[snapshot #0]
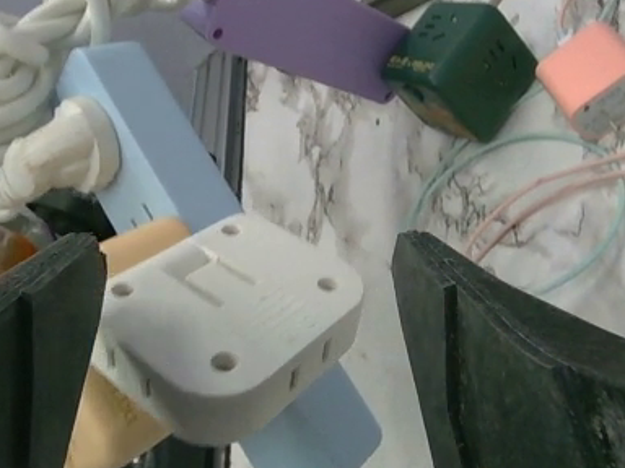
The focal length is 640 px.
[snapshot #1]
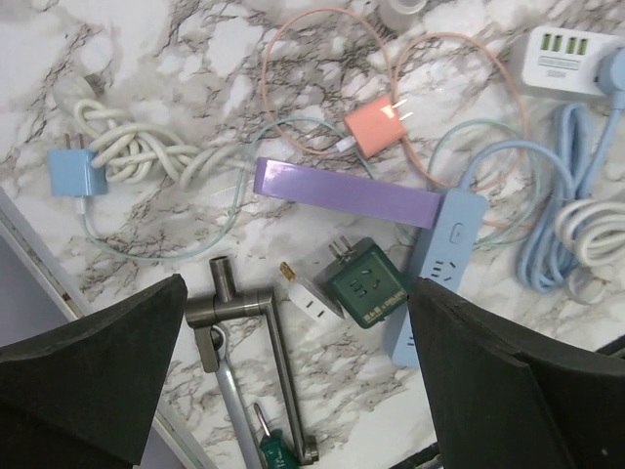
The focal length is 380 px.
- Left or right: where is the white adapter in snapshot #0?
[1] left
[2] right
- [1] left
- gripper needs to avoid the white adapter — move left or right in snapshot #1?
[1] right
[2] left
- [2] left
